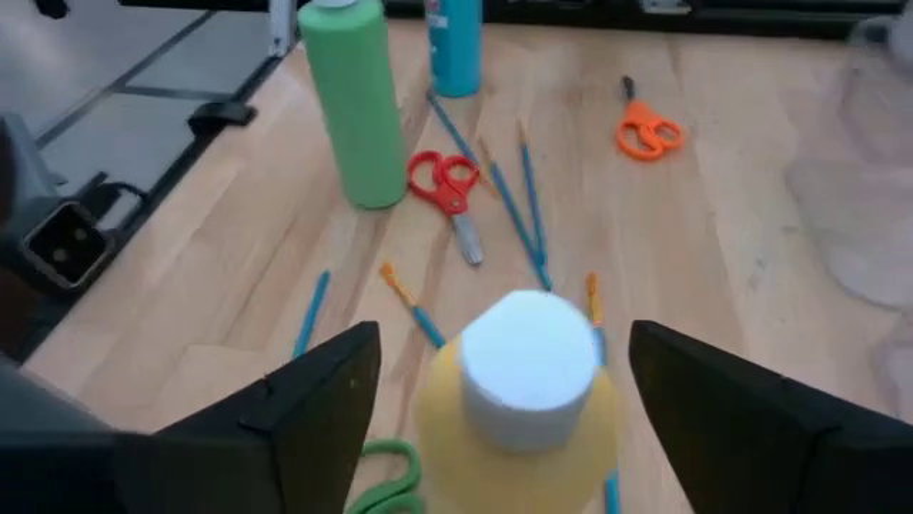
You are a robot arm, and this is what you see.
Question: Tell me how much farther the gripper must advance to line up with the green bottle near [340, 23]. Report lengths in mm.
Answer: Around 182 millimetres forward.

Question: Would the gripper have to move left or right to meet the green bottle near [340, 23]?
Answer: From what I can see, left.

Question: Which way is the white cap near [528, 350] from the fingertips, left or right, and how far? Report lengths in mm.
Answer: 3 millimetres to the right, approximately.

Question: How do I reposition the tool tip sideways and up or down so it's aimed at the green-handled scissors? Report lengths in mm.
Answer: Approximately 43 millimetres to the left and 124 millimetres down.

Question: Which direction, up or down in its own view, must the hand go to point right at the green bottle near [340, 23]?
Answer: It has to go up to point at the green bottle near [340, 23].

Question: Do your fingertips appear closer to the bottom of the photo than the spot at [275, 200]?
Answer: Yes.

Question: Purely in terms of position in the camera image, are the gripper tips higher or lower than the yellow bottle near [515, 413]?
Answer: In the camera image, the gripper tips appear higher than the yellow bottle near [515, 413].

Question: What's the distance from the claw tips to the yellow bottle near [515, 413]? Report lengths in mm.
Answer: 28 millimetres away.

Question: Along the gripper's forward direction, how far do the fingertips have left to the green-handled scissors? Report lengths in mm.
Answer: Approximately 69 millimetres.

